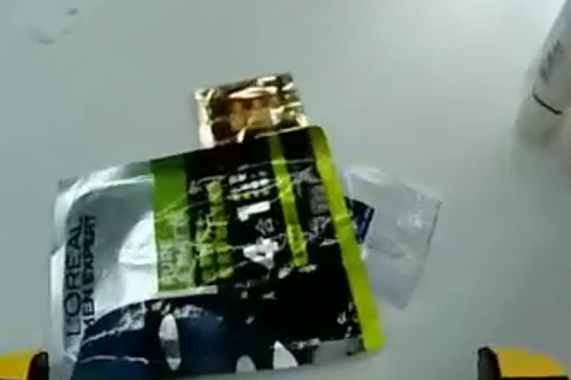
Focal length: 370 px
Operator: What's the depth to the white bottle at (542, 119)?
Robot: 18.1 cm
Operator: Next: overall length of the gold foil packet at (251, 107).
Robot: 6.3 cm
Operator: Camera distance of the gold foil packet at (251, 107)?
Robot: 21.9 cm
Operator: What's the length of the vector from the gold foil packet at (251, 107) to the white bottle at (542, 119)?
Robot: 19.1 cm
